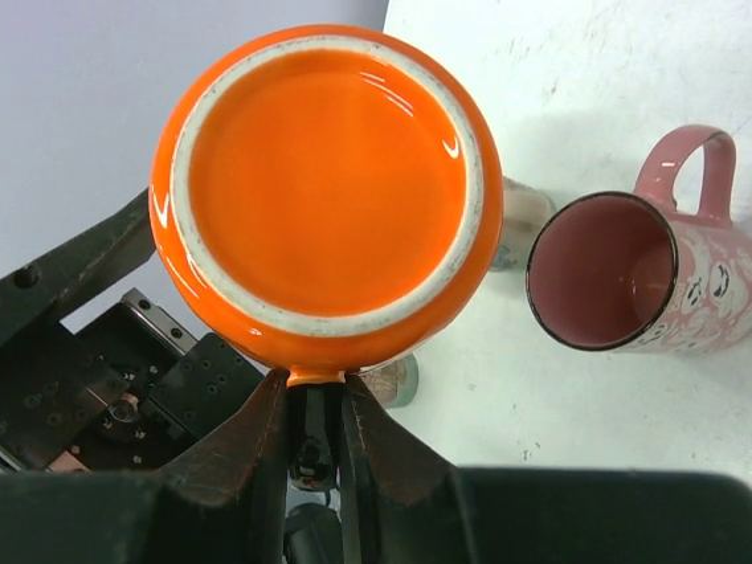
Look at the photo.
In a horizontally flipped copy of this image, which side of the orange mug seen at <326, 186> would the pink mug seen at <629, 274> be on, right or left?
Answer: Left.
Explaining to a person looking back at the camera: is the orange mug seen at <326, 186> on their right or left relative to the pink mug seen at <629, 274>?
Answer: Right.
